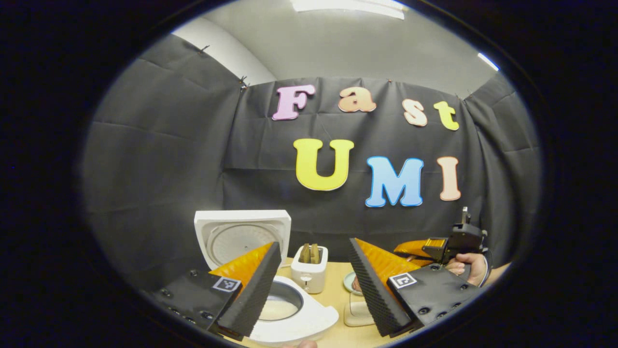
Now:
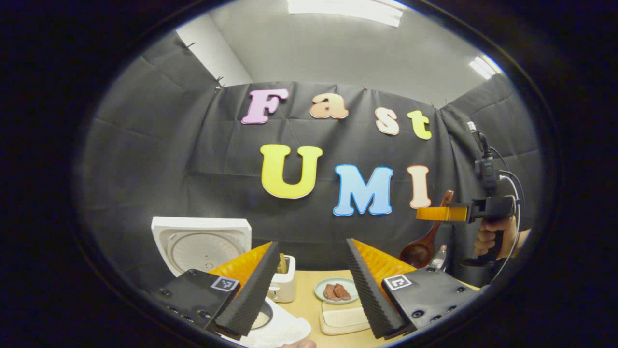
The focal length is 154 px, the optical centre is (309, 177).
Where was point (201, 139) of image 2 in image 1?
[233, 137]
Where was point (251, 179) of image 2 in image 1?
[285, 172]
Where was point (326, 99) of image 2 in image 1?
[353, 93]
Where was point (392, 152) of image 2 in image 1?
[422, 143]
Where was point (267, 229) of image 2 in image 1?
[302, 221]
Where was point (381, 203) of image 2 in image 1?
[412, 195]
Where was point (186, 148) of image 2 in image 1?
[218, 146]
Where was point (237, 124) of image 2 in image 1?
[268, 121]
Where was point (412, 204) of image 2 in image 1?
[442, 195]
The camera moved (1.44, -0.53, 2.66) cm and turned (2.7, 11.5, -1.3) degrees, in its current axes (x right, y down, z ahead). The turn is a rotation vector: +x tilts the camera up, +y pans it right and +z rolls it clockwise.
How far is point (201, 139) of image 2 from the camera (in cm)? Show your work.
Same point in image 1: (233, 137)
Lens distortion: too large to triangulate
Estimated depth ~ 84.4 cm
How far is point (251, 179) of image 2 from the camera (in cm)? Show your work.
Same point in image 1: (285, 172)
Lens distortion: small
Without the rotation = (285, 172) rotated by (-2.7, -11.5, 1.3) degrees = (252, 178)
Disparity in x = 252 - 251 = 1 px, too small to triangulate
Estimated depth ~ 83.0 cm
